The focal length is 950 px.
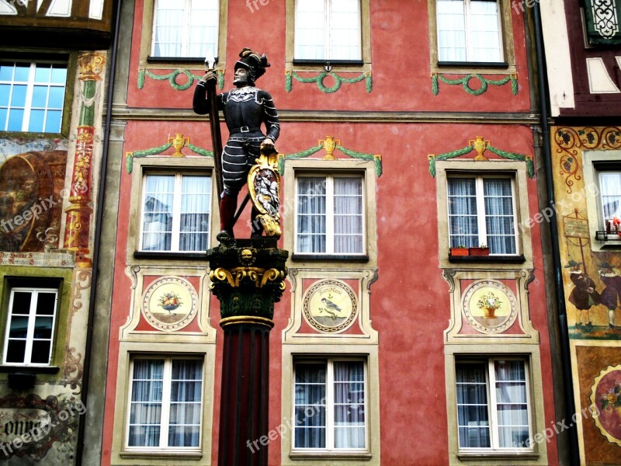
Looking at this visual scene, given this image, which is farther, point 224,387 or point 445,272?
point 445,272

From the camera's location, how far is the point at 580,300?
52.3 ft

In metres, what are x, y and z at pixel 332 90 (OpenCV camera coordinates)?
(0.40, -2.59, 17.23)

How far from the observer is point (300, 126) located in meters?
17.0

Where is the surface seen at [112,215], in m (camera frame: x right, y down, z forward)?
(-3.40, -0.30, 16.33)

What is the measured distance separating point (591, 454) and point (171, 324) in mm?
7075

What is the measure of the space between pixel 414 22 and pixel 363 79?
1.58m

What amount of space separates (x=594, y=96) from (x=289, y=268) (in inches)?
252

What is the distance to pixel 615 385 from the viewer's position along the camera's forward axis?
15.5m

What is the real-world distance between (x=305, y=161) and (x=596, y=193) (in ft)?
17.0

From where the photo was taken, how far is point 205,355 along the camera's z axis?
1550 centimetres

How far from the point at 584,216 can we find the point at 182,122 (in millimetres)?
7274

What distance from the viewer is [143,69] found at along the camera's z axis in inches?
682

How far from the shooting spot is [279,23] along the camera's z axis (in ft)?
58.0

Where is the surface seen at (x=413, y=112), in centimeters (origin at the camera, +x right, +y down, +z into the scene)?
(186, -218, 1714)

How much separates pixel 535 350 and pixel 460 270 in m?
1.81

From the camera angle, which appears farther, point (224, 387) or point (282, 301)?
point (282, 301)

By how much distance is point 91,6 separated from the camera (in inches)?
687

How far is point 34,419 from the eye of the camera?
1498cm

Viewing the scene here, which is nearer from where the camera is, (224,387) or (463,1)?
(224,387)

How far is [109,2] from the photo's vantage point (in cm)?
1753
